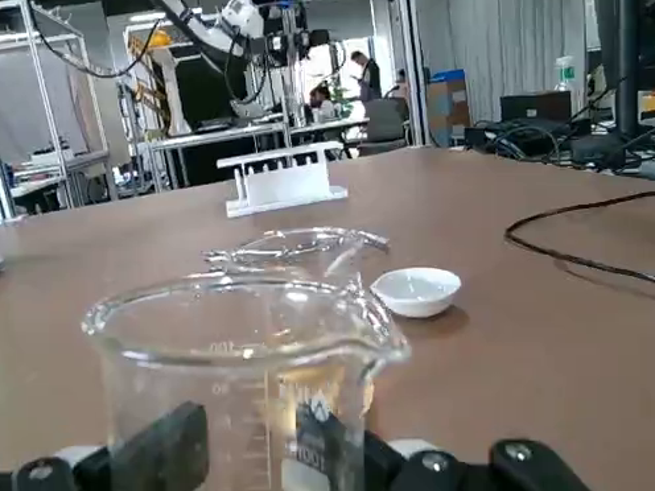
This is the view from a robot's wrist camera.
How wide does the hand have to open to take the small white dish at (415, 292)? Reply in plain English.
For the small white dish at (415, 292), the width is 6.1 cm.
